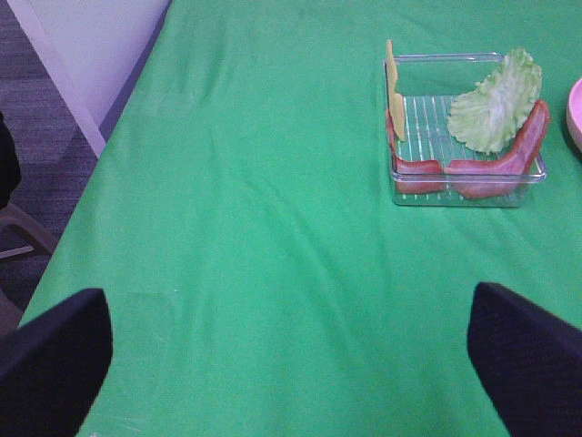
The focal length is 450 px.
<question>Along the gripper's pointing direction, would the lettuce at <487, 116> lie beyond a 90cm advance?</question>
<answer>nope</answer>
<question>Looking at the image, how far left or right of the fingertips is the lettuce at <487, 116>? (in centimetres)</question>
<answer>right: 21.7cm</answer>
